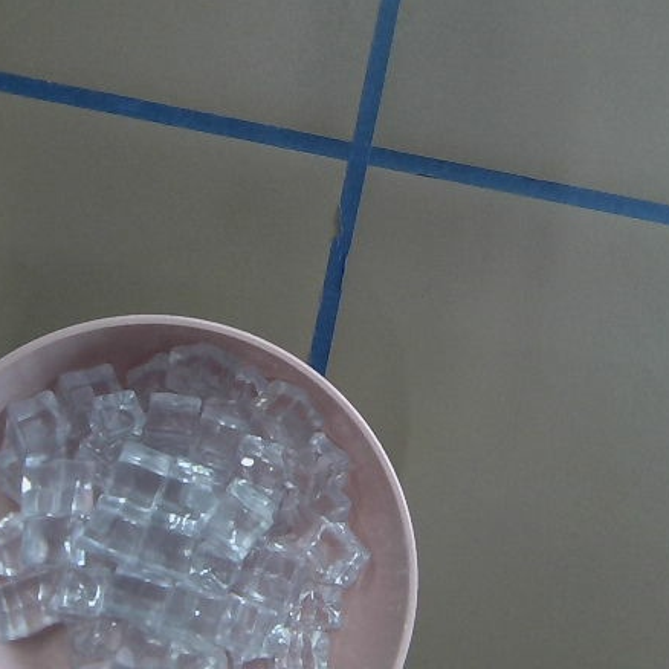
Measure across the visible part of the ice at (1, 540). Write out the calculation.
Real size ≈ 2.4 cm
Edge pixels: (1, 520), (3, 576)
Size in the image = √((3 − 1)² + (576 − 520)²) = 56 px
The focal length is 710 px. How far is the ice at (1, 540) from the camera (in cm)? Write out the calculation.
Depth = focal length × real size / size in the image = 710 × 2.4 / 56 = 30.4 cm
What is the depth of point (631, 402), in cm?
37.2
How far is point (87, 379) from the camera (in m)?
0.315
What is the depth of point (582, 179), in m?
0.372
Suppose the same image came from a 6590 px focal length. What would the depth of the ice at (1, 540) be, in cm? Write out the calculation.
Depth = focal length × real size / size in the image = 6590 × 2.4 / 56 = 282.4 cm
